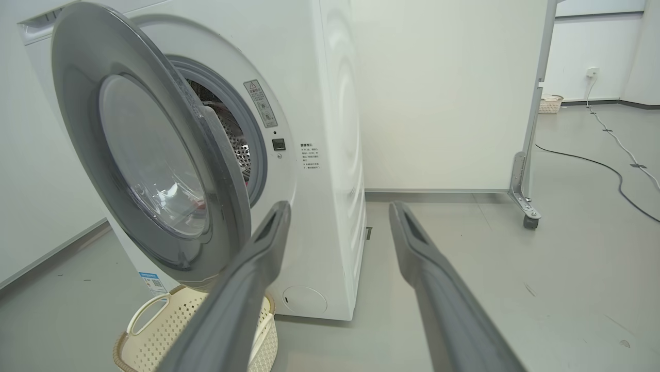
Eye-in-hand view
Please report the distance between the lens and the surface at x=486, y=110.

33.3 inches

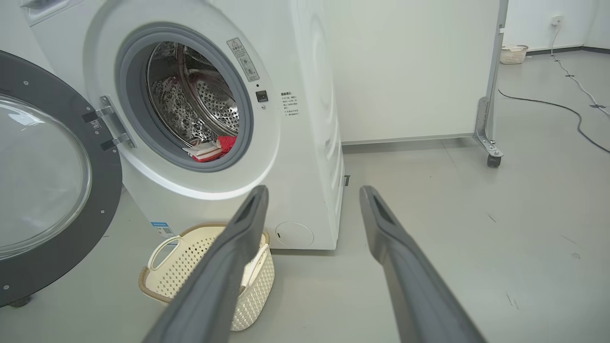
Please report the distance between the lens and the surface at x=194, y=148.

24.7 inches

